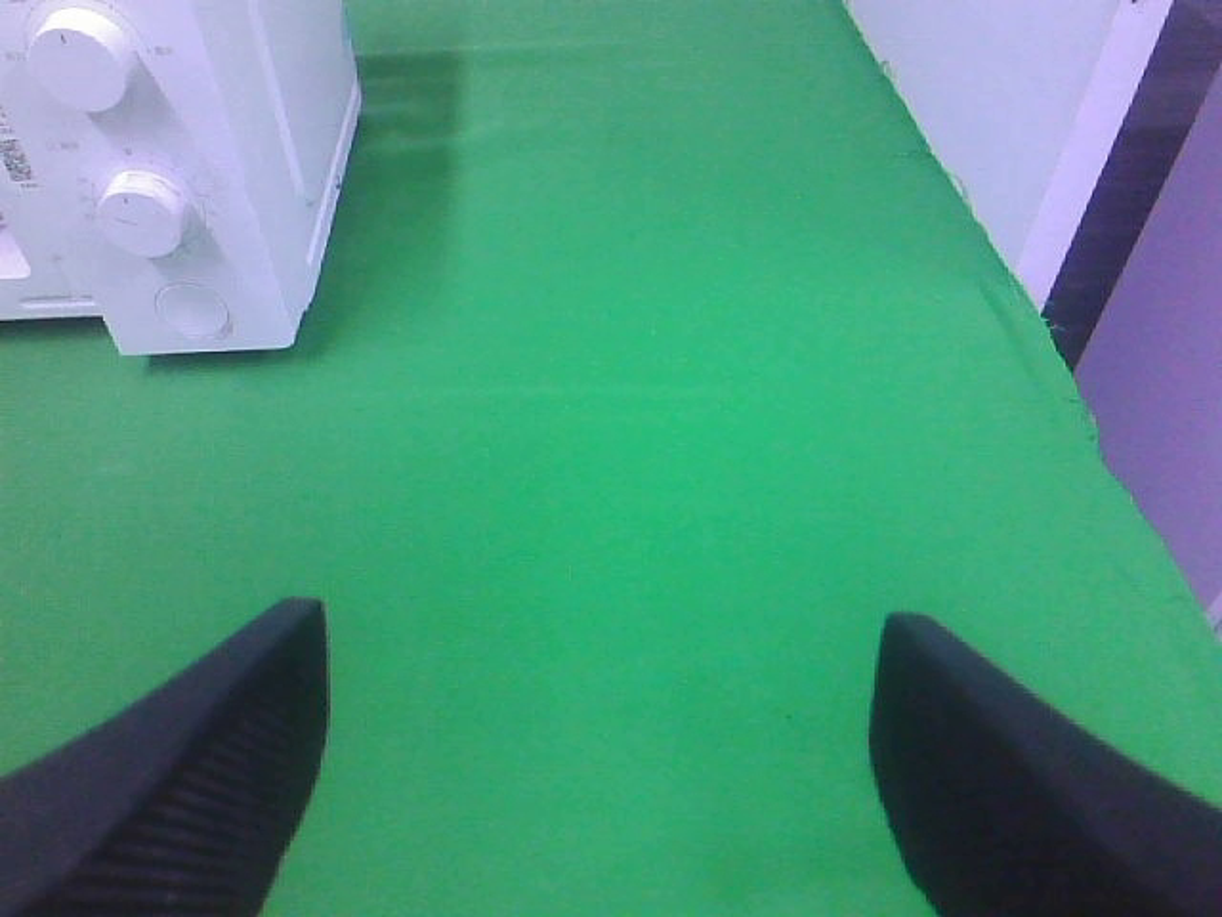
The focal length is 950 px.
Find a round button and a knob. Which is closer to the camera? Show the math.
Round button: pixel (193, 310), depth ~ 49.8 cm
Knob: pixel (142, 209), depth ~ 43.8 cm
Compare the depths: 43.8 < 49.8
Closer to the camera: knob
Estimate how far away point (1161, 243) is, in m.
1.15
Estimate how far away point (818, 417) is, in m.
0.50
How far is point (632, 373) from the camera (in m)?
0.52
